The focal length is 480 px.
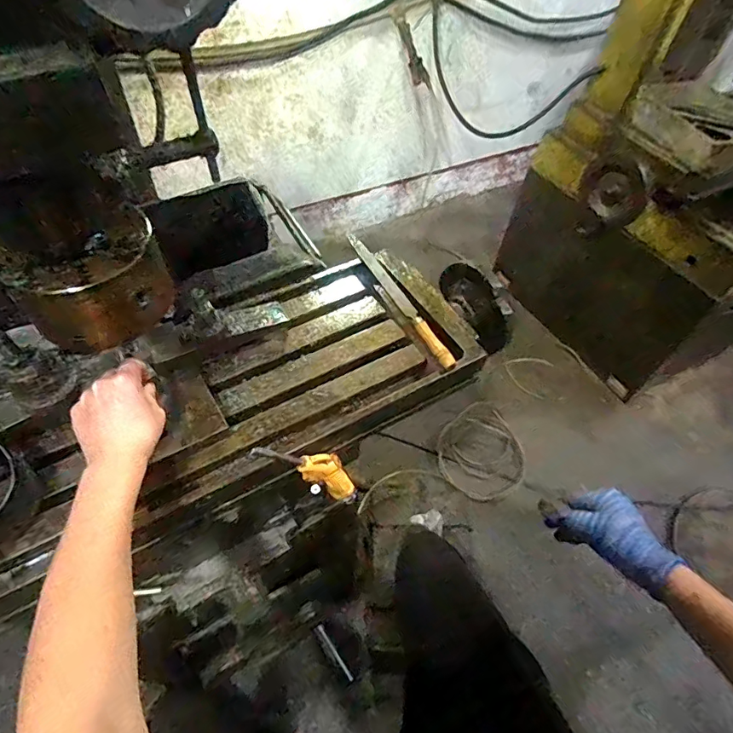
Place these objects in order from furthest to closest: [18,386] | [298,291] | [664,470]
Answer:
[664,470] > [298,291] > [18,386]

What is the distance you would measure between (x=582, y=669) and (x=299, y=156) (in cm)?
183.6

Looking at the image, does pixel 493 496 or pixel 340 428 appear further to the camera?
pixel 493 496

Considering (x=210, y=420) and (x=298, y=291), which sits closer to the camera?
(x=210, y=420)

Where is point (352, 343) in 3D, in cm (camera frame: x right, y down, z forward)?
(-1.9, -2.9, 62.1)

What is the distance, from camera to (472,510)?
1.446 meters

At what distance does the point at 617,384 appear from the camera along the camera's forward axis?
174.1 cm

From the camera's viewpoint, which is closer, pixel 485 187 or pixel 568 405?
pixel 568 405

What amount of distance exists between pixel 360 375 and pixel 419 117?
5.491ft

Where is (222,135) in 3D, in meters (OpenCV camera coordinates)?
(-0.480, -0.762, 1.570)

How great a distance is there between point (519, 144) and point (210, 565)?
233.1 cm

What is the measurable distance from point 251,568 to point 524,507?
107.0 cm

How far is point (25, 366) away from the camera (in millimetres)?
451

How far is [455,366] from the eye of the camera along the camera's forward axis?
1.971ft

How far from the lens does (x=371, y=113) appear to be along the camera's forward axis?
1807 mm

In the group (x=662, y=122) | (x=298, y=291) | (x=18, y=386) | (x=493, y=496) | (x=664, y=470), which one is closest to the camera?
(x=18, y=386)

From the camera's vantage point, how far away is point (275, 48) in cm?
146.1

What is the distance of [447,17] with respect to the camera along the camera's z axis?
1.680 m

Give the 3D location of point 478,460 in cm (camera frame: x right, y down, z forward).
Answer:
(35.4, 30.1, 152.4)

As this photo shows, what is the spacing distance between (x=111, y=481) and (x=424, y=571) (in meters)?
0.475

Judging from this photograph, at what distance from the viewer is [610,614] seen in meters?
1.267

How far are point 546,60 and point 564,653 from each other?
2.163 meters

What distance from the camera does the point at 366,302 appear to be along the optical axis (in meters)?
0.672
